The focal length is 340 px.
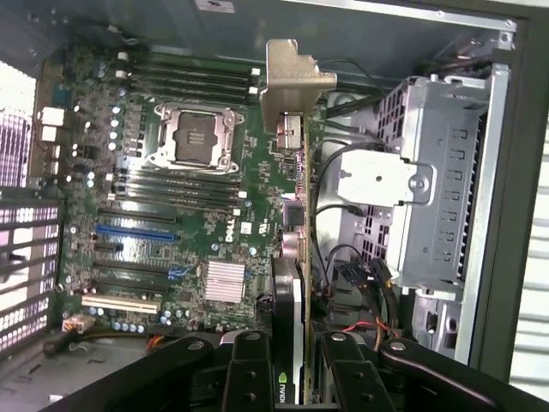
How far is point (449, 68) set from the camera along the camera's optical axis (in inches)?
11.38

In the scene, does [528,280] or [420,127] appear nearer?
[420,127]

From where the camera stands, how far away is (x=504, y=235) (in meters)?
0.243

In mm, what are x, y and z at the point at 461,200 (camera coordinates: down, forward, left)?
(-9, 310, -174)

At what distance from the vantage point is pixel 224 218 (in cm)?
38.7

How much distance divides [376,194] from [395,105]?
103 mm

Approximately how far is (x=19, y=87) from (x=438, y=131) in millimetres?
402

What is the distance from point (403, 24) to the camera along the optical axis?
0.879 feet

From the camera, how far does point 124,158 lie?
385 mm

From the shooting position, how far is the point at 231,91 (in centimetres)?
38.1

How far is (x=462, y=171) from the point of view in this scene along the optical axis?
309 mm

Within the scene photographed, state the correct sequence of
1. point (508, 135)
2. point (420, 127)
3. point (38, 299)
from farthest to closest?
1. point (38, 299)
2. point (420, 127)
3. point (508, 135)

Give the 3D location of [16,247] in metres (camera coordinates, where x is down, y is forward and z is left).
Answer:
(0.036, 0.322, 0.248)

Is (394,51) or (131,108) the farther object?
(131,108)

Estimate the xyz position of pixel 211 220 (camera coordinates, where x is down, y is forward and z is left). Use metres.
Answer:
(0.012, 0.388, 0.072)

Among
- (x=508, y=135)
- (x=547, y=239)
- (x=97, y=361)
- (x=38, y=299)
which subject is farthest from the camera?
(x=547, y=239)

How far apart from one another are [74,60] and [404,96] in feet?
1.193

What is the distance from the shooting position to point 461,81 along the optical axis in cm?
25.0

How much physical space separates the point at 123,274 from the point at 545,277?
493 millimetres

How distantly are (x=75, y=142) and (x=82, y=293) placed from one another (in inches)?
6.89

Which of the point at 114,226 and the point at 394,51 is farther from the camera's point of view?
the point at 114,226

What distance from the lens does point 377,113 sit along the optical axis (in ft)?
1.305

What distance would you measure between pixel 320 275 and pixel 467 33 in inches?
10.60
